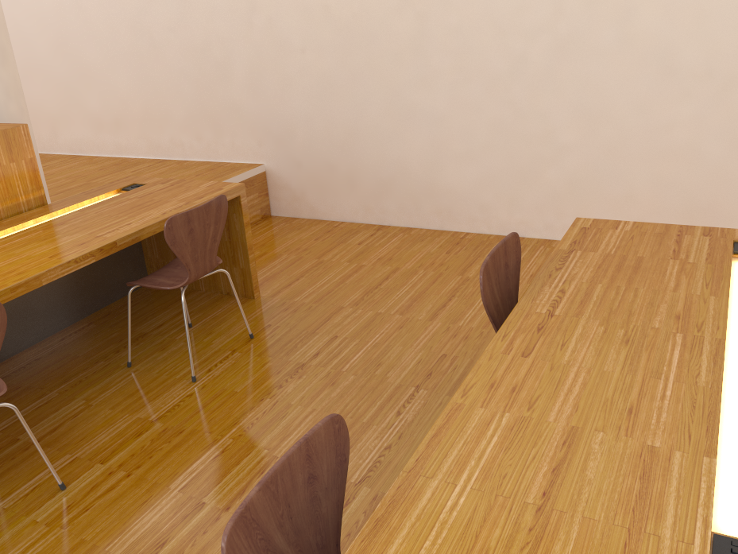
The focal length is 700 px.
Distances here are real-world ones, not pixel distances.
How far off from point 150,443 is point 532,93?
107 inches

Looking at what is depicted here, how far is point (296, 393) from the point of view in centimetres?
275

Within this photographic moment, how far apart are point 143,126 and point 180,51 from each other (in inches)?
28.0

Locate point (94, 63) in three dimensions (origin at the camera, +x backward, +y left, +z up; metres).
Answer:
(-5.26, 2.06, 1.60)

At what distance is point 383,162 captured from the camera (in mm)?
4484

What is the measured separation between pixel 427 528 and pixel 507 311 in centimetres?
111

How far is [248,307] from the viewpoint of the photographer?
3550 millimetres

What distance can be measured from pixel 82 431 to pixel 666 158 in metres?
3.10

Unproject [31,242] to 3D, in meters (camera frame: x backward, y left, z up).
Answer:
(-2.81, 1.35, 0.14)

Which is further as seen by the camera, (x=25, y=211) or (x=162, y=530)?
(x=25, y=211)

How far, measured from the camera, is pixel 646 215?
3.88 metres

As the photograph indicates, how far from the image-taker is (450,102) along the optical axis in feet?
13.6

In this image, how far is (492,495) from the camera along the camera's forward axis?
4.05ft

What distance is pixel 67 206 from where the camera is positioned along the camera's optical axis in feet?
10.8

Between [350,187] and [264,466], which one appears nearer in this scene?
[264,466]

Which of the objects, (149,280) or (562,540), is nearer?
(562,540)

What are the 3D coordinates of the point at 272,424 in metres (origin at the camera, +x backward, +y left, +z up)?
(-2.56, 0.35, -0.54)

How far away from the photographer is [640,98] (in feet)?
12.1

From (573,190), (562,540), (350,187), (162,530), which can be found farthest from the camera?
(350,187)

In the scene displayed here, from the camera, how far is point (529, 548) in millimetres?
1113

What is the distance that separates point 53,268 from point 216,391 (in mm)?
772

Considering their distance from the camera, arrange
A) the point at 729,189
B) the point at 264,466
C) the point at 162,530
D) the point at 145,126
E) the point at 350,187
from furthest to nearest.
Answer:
the point at 145,126 → the point at 350,187 → the point at 729,189 → the point at 264,466 → the point at 162,530

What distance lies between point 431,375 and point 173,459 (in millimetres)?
1030
